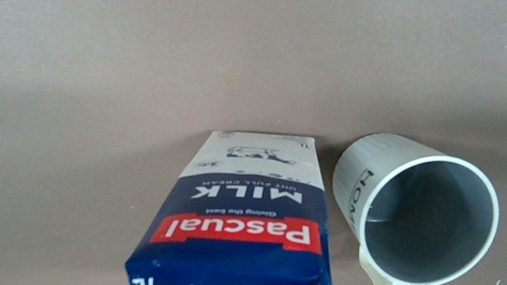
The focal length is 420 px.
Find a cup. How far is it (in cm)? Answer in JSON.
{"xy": [419, 207], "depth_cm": 31.7}
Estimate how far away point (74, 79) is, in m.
0.308
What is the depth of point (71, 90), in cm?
31.0
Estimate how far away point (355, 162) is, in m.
0.284
